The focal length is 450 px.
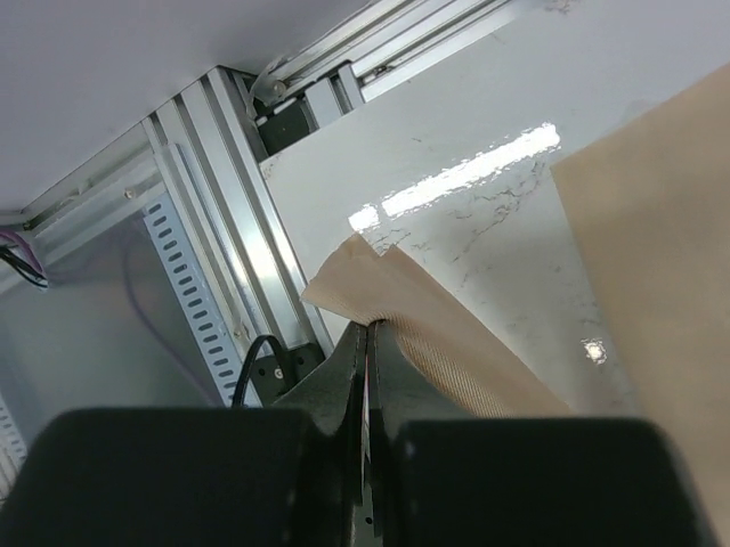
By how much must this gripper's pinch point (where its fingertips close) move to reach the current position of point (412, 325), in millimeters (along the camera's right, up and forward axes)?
(15, 2, 2)

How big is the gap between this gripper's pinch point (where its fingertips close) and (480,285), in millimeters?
157

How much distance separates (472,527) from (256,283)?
342 mm

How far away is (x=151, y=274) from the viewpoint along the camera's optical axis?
0.40m

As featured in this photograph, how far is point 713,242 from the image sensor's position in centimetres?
23.3

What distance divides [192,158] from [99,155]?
105 millimetres

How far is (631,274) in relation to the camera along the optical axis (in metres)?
0.25

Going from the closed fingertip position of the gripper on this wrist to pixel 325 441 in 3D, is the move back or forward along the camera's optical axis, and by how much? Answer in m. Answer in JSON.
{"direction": "back", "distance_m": 0.108}

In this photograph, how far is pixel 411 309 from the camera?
0.523 ft

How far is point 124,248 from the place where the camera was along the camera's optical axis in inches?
15.91

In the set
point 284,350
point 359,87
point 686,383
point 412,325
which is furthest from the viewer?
point 284,350

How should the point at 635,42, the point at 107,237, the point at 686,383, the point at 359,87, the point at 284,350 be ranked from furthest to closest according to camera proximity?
the point at 107,237
the point at 284,350
the point at 359,87
the point at 686,383
the point at 635,42

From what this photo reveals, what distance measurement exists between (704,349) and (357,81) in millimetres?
270

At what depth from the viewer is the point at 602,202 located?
0.25 meters

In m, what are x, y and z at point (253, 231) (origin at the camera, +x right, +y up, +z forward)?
(-0.091, 0.033, 0.345)

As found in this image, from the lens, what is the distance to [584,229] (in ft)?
0.84

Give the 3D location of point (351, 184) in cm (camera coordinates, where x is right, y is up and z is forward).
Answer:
(-1.3, 6.2, 30.7)

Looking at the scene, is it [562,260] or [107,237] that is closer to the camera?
[562,260]

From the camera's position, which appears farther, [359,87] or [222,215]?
[222,215]

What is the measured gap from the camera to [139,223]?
38.7 centimetres

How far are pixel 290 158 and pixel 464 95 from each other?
0.13m

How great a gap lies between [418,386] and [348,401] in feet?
0.05

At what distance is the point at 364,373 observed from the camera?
10.0 centimetres

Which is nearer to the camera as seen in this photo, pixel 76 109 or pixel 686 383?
pixel 686 383

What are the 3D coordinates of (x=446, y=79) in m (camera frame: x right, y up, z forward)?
(0.045, 0.118, 0.268)

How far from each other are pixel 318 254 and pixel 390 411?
0.26 meters

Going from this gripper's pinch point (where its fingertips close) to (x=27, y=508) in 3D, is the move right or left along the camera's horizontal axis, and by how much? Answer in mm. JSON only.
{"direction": "left", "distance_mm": 22}
